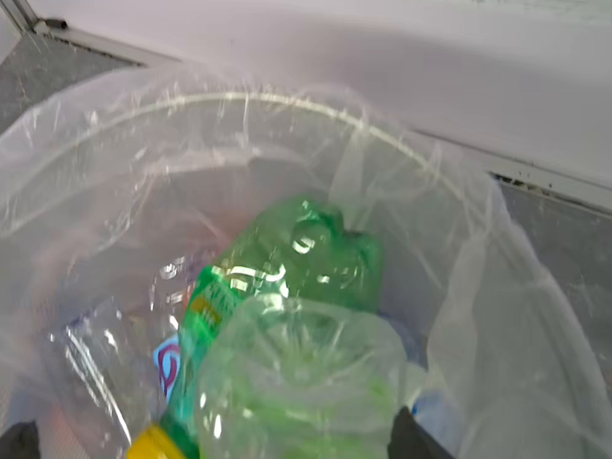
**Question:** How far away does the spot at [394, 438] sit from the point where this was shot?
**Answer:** Roughly 100 millimeters.

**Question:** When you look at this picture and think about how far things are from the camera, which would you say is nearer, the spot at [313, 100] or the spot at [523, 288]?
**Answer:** The spot at [523, 288].

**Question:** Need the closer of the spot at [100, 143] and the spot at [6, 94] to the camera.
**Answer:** The spot at [100, 143].

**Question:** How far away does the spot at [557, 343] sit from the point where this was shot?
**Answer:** Roughly 162 millimeters.

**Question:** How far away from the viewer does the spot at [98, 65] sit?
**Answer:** Roughly 562 millimeters.

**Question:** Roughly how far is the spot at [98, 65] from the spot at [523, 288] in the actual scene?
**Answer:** Roughly 605 millimeters.

